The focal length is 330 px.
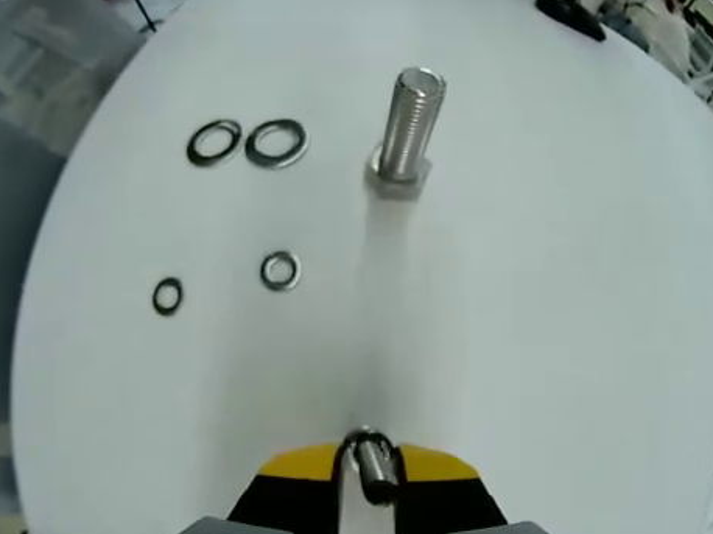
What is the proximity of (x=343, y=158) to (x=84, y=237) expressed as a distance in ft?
0.533

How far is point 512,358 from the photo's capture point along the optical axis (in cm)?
13.8

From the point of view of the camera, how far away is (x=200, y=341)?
0.135 metres

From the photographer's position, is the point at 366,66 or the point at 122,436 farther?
the point at 366,66

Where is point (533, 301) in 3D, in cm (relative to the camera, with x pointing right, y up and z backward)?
(8.8, -1.5, -14.8)

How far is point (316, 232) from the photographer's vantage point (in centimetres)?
15.4

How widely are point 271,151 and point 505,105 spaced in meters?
0.158

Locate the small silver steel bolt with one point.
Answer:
[375,466]

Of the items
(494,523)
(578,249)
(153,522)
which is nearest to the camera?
(494,523)

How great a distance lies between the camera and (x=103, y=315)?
5.36 inches

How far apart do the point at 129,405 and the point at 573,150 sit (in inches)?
12.18

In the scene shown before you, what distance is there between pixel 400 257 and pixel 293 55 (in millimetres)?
171

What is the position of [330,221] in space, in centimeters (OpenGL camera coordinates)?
(-1.2, 2.2, -15.6)

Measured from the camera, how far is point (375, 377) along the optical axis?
134 millimetres

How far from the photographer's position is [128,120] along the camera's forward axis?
0.594ft

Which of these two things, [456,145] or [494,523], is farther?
[456,145]

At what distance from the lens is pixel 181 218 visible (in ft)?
0.507

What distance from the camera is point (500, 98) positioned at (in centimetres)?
19.5
